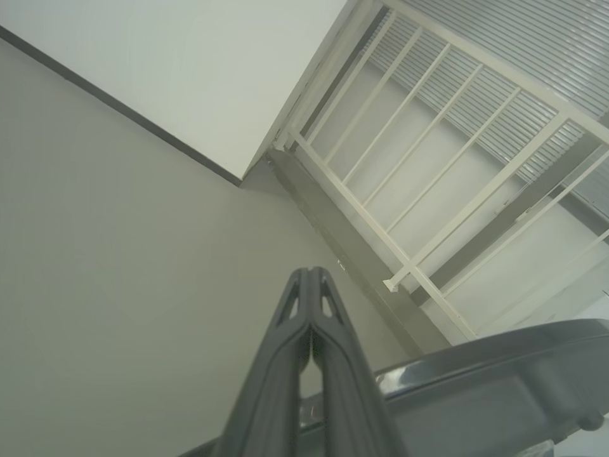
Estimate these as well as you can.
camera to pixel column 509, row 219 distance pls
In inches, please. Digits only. 39.8
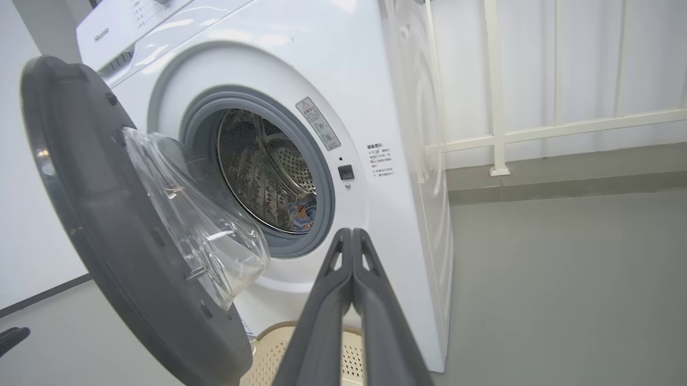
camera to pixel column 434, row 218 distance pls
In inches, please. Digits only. 19.0
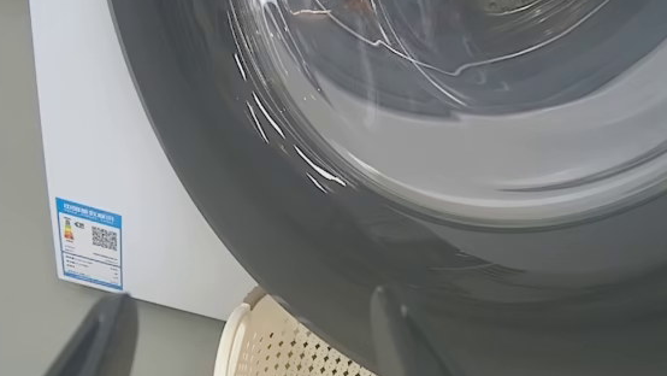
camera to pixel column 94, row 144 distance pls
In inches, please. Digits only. 19.5
